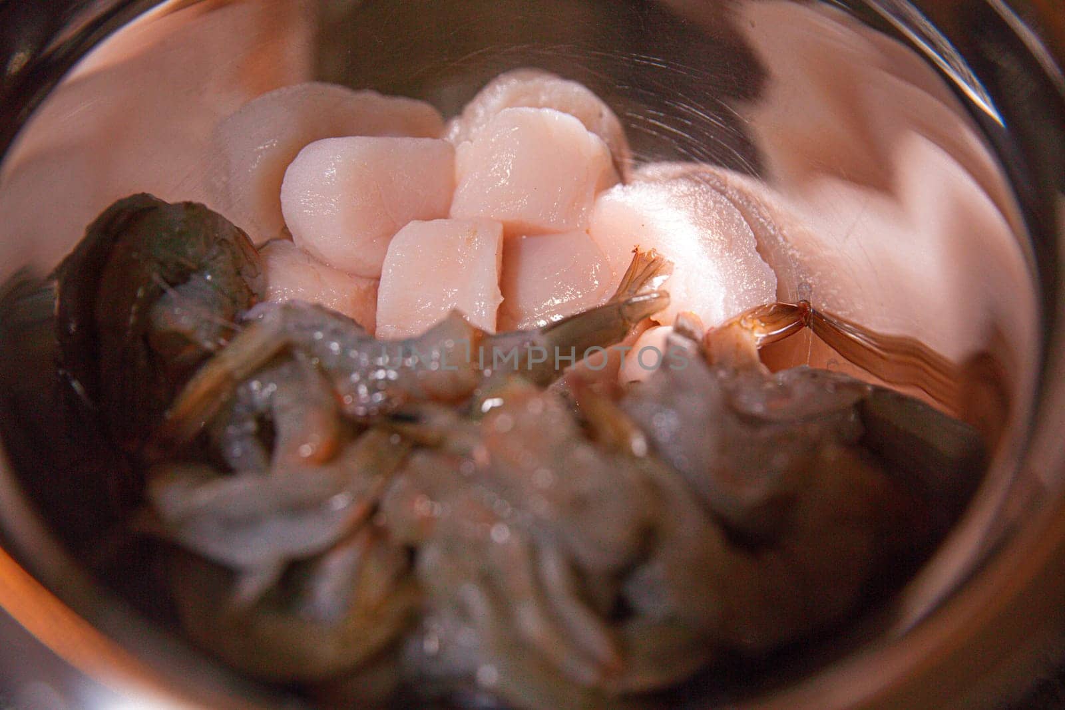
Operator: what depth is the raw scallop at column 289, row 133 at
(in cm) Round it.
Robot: 18 centimeters.
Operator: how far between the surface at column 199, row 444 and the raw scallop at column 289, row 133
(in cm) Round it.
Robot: 7 centimeters.
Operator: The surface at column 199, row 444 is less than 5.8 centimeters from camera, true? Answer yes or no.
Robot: No.
